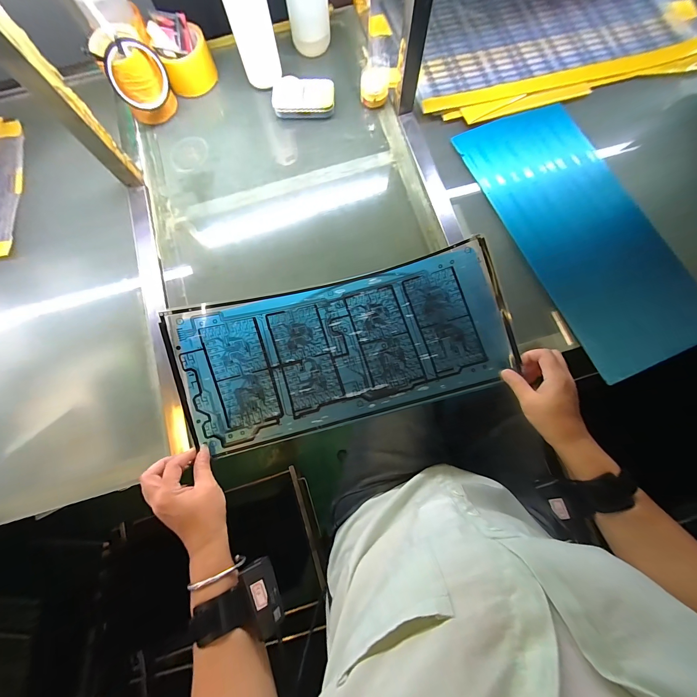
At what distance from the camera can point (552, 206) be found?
1.674ft

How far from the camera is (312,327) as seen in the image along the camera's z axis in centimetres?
46.6

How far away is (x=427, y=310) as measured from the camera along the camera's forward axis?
18.50 inches

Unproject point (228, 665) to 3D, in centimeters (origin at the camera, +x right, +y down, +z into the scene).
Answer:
(-11.9, 31.6, 29.6)

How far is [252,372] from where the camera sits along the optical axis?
44.9 centimetres

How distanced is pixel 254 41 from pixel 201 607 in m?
0.82

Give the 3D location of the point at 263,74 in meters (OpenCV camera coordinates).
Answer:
(-0.155, -0.499, 0.540)

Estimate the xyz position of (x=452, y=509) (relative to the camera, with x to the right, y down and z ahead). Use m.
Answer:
(0.113, 0.175, 0.323)

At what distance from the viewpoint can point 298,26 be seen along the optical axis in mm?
533

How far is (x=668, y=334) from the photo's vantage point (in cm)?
51.0

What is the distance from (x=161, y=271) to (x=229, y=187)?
0.19 meters

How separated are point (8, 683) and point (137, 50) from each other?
4.435 ft

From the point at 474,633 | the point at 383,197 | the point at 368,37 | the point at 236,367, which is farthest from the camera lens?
the point at 368,37

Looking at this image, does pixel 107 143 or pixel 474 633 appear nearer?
pixel 474 633

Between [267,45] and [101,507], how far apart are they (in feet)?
3.96

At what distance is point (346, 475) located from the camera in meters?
0.53

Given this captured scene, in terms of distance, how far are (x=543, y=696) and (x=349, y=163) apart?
0.65m

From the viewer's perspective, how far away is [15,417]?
1.556 feet

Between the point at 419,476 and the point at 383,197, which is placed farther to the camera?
the point at 383,197

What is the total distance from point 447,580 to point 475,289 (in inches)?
14.52

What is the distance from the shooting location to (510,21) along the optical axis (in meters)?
0.56

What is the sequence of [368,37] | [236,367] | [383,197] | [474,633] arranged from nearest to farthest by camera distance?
1. [474,633]
2. [236,367]
3. [383,197]
4. [368,37]

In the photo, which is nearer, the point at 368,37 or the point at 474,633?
the point at 474,633
